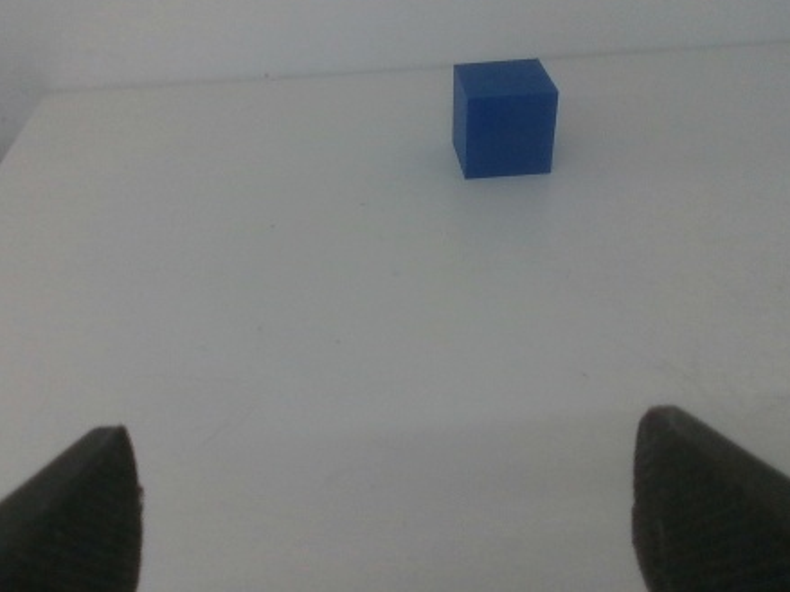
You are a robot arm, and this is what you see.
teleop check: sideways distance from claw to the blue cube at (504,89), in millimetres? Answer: Right by 72 millimetres.
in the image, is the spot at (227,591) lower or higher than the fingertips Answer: Lower.
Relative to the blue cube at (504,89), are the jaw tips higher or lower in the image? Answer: Lower.
